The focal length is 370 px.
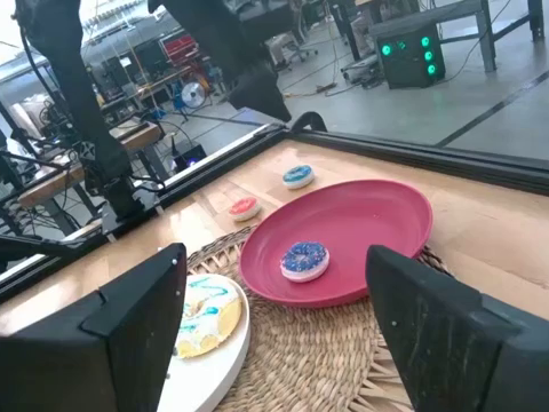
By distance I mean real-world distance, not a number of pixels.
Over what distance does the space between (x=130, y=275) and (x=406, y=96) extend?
3649mm

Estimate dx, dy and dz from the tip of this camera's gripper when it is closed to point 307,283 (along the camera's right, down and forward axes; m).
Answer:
(0.028, 0.056, 0.255)

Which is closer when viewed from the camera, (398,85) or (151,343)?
(151,343)

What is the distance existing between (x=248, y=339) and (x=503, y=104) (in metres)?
2.89

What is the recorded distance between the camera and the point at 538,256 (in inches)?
11.91

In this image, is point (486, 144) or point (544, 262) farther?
point (486, 144)

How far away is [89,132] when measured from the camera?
0.62m

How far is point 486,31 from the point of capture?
3.25 m

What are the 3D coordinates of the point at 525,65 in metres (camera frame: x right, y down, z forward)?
(1.900, -1.064, 2.955)

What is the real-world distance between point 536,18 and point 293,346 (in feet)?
13.80

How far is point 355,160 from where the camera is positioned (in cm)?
58.4

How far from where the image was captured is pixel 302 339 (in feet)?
1.02

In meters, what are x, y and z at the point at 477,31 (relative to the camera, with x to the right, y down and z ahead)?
(1.758, -1.517, 3.354)

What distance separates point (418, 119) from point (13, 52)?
3.27 meters

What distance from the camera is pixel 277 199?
0.57 metres

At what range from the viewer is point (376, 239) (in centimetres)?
38.0

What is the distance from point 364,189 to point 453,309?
37.9 cm

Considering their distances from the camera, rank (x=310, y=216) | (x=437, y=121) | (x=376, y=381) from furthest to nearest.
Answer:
(x=437, y=121) > (x=310, y=216) > (x=376, y=381)

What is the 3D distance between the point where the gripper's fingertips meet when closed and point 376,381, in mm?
188

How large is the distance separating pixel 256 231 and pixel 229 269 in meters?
0.06

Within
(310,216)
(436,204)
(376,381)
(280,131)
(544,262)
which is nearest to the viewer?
(376,381)

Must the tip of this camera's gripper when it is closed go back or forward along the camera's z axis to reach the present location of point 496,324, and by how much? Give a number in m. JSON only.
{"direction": "back", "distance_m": 0.043}

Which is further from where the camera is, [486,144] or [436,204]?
[486,144]

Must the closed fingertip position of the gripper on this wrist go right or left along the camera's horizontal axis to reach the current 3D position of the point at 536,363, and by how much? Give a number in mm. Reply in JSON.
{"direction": "right", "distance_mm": 34}

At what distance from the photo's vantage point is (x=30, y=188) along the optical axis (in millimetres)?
1661

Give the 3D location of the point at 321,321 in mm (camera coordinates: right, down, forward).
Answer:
(39, 97, 318)

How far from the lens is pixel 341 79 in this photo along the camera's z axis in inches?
156.63
